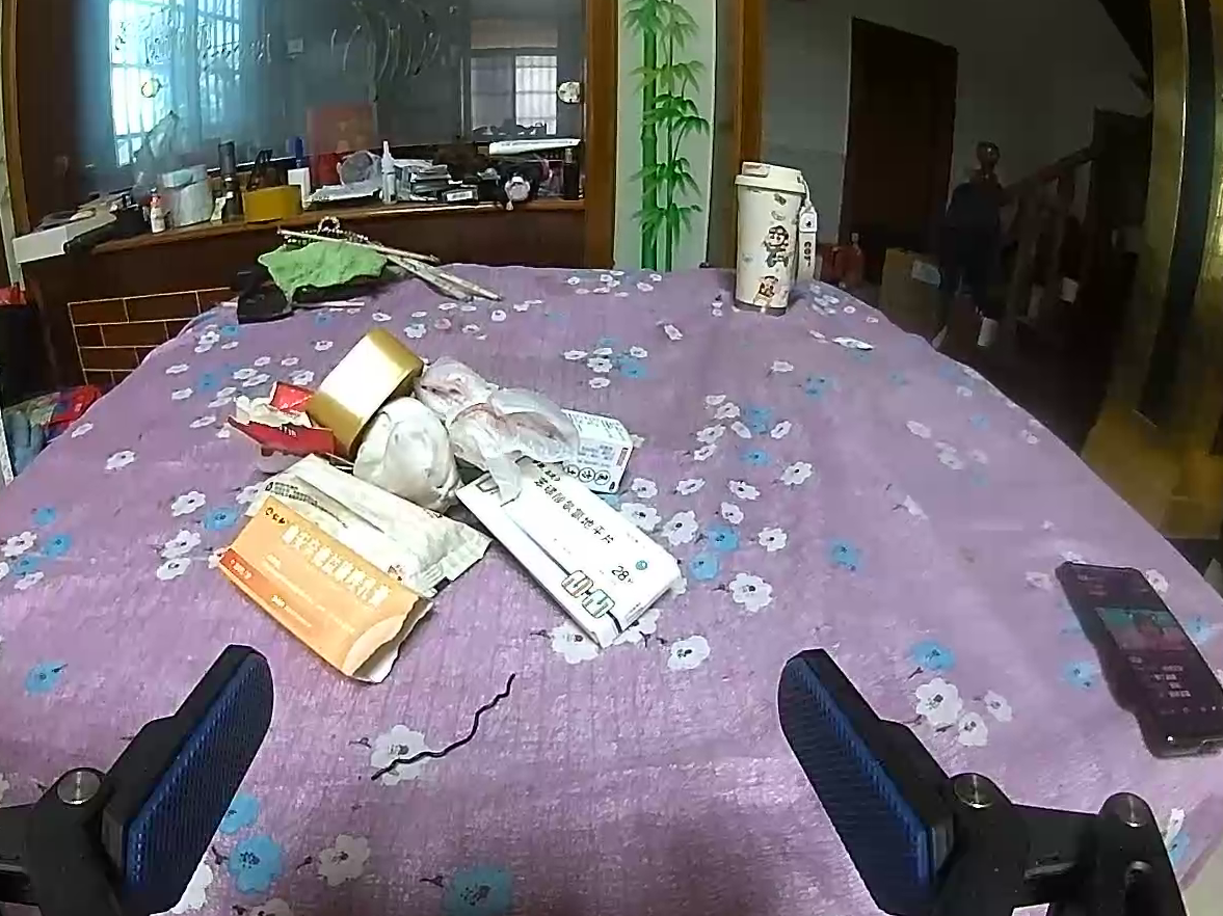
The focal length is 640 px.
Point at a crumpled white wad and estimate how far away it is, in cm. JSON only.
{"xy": [407, 443], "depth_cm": 31.6}
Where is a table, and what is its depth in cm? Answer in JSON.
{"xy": [849, 481], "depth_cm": 38.5}
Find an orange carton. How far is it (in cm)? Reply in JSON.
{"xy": [320, 585], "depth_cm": 26.6}
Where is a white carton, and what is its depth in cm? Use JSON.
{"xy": [574, 554], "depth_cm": 29.4}
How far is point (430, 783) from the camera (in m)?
0.21
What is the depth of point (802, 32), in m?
3.38
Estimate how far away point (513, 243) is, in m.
1.02
